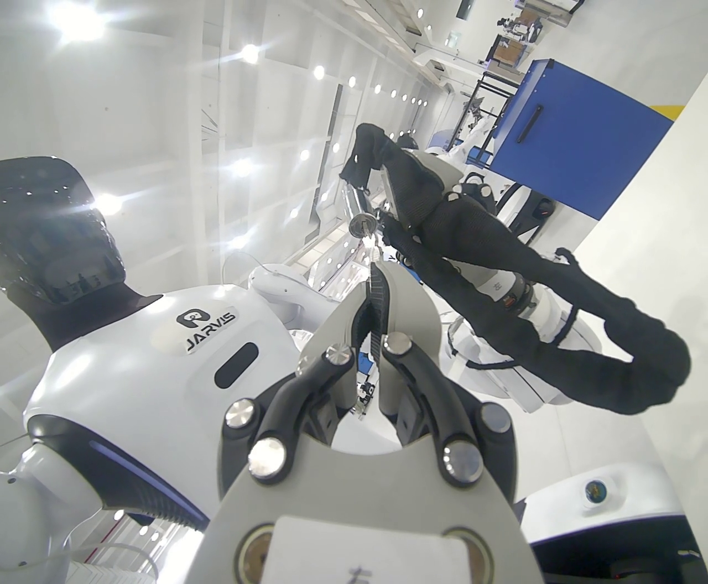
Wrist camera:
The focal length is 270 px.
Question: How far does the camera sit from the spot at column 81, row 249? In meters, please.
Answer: 0.35 meters

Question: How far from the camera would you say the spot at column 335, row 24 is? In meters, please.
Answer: 4.03 meters

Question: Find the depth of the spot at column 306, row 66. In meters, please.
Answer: 3.97 meters

